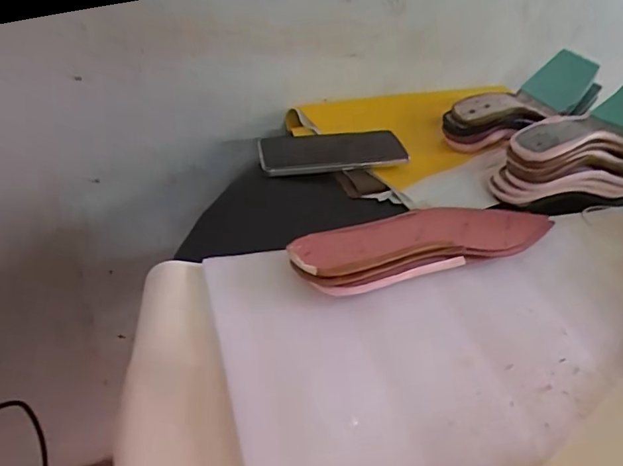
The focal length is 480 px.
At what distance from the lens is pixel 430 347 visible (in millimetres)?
348

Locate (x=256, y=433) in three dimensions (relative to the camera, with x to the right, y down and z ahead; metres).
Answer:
(-0.037, 0.135, 0.324)

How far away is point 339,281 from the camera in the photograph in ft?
1.183

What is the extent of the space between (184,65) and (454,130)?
33.5 cm

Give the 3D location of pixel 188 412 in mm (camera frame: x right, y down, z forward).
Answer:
(-76, 111, 297)

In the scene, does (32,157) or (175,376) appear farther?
(32,157)

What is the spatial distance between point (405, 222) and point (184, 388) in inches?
9.32

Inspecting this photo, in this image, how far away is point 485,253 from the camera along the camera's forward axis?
16.40 inches

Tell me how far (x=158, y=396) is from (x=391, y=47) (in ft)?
1.615

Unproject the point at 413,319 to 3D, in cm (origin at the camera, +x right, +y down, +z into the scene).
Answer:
(7.7, 6.6, 36.3)

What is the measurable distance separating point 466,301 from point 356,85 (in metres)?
0.413

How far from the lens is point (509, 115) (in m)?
0.585

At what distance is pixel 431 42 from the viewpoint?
2.146ft

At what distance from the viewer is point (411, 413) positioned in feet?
1.023

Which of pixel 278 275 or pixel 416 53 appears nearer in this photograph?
pixel 278 275

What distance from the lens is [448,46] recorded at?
0.700 metres

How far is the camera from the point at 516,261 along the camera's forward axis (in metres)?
0.417

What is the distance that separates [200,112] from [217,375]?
17.94 inches

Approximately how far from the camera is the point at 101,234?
0.605 metres

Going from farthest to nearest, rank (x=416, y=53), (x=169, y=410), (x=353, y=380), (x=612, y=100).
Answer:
1. (x=416, y=53)
2. (x=612, y=100)
3. (x=353, y=380)
4. (x=169, y=410)

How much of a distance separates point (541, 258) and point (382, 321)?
6.97 inches

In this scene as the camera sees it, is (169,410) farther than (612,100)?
No

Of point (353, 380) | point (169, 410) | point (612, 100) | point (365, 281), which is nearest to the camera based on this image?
point (169, 410)
